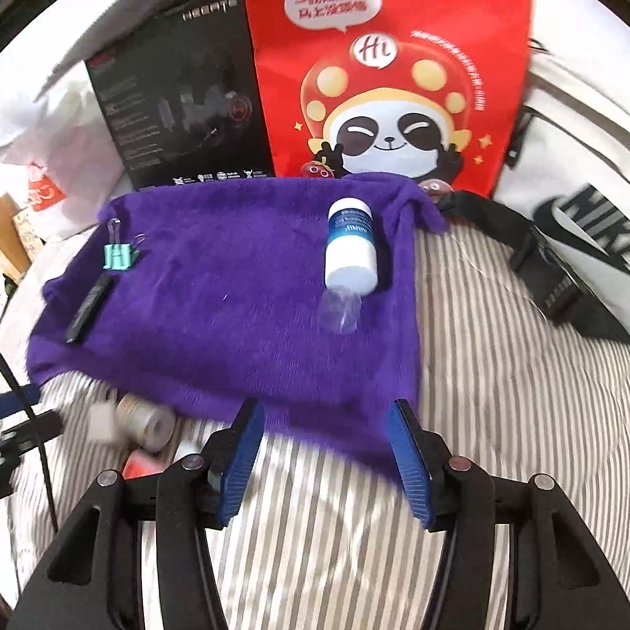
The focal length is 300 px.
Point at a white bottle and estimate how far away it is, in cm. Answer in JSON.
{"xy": [351, 254], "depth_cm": 19.0}
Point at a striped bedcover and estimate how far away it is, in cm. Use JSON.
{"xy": [324, 547], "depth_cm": 13.5}
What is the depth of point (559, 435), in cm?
15.2
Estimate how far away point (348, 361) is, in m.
0.189
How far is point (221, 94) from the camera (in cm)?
21.0
